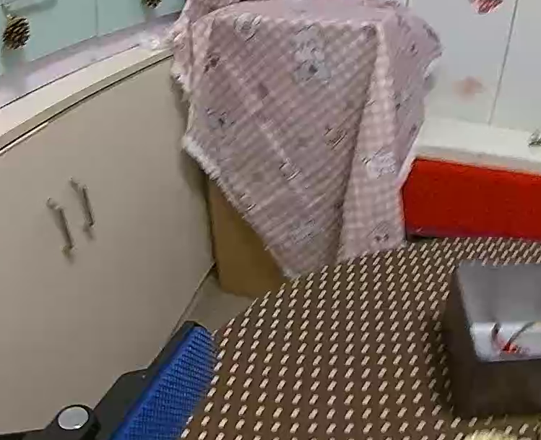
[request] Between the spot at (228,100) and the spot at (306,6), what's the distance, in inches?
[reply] About 12 in.
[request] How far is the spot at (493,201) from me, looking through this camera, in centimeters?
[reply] The camera is 135 cm from the spot at (493,201).
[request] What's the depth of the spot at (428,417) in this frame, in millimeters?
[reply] About 267 mm.
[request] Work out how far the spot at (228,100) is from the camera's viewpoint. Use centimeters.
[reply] 104 cm from the camera.
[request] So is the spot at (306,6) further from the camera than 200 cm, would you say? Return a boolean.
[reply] false
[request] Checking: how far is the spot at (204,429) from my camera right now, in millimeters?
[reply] Estimated at 273 mm.
